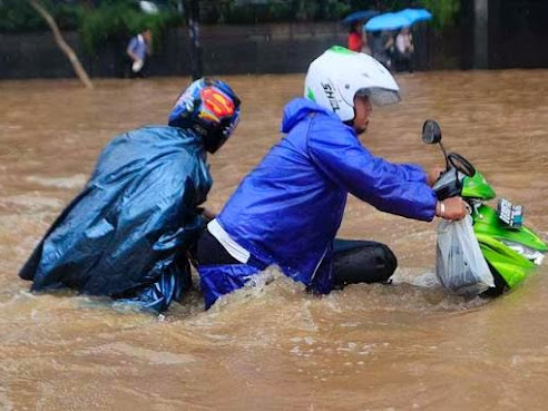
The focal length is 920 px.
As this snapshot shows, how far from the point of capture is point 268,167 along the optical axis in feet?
12.9

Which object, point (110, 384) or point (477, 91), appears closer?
point (110, 384)

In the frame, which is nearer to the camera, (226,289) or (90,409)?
(90,409)

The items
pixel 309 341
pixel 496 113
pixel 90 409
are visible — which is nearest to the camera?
pixel 90 409

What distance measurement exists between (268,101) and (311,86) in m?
11.2

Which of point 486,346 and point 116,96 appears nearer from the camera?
point 486,346

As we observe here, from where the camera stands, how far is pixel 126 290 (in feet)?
13.7

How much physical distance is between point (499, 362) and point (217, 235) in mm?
1355

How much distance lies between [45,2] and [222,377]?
21.6 metres

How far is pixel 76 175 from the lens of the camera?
8715 mm

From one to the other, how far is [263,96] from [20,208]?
9412 mm

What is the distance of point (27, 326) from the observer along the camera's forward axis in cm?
398

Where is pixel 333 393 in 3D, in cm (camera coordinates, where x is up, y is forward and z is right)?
(-62, 300, 20)

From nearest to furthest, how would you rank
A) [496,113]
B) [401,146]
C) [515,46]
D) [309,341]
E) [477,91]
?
[309,341]
[401,146]
[496,113]
[477,91]
[515,46]

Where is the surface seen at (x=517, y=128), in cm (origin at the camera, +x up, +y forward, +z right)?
(87, 1025, 274)

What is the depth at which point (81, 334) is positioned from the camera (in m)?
3.83

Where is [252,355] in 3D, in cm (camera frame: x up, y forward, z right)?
(-57, 347, -8)

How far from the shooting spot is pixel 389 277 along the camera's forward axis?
14.1ft

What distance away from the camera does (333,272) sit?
4170mm

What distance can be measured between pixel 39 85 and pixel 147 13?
3.35m

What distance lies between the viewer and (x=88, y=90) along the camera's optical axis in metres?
18.9

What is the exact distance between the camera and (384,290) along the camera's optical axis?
4.22 m

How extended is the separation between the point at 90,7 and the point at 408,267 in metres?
19.8
